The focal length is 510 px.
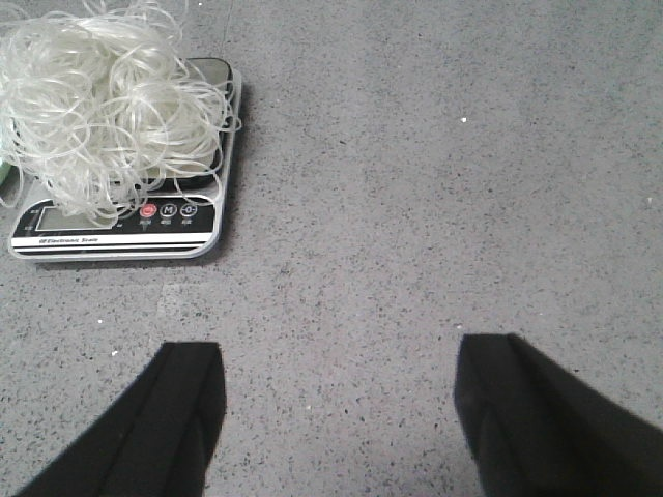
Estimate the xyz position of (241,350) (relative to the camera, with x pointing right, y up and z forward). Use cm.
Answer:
(-5.5, -7.3, 32.5)

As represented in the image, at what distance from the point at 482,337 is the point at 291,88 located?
1.332 feet

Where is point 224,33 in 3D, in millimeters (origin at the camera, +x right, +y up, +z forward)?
(-108, 211, 534)

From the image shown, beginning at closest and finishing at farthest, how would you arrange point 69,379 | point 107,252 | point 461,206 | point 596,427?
point 596,427 → point 69,379 → point 107,252 → point 461,206

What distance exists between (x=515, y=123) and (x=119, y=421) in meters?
0.416

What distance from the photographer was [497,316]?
33.2 centimetres

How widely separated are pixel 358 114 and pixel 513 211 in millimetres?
159

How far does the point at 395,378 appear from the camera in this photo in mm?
311

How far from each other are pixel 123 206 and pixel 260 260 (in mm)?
104

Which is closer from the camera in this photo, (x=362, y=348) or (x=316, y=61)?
(x=362, y=348)

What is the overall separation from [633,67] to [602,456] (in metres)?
0.506

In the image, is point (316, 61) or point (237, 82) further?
point (316, 61)

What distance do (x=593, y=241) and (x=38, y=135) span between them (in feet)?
1.266

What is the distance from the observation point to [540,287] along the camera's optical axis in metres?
0.344

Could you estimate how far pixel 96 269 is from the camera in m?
0.368

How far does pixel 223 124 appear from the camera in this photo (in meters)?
0.398

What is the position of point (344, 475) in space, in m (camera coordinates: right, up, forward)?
(0.009, -0.131, 0.281)

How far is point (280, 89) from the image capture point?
0.476m

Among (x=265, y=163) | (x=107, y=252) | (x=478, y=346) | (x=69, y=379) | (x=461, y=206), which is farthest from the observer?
(x=265, y=163)

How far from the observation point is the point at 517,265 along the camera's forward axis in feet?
1.162

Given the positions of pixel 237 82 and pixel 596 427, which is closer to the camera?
pixel 596 427

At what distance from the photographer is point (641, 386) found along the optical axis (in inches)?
11.90

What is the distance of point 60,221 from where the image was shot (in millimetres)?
367
